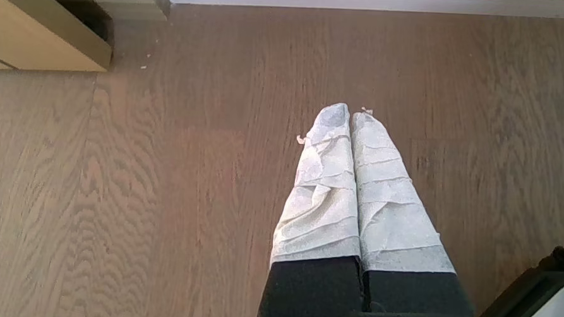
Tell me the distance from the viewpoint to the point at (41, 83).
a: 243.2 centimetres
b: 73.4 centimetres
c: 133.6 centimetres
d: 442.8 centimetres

b

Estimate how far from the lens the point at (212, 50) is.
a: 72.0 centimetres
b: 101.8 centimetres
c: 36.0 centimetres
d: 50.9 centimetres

a

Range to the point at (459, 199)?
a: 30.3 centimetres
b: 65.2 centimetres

b

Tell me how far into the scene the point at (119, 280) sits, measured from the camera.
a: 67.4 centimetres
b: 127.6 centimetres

a

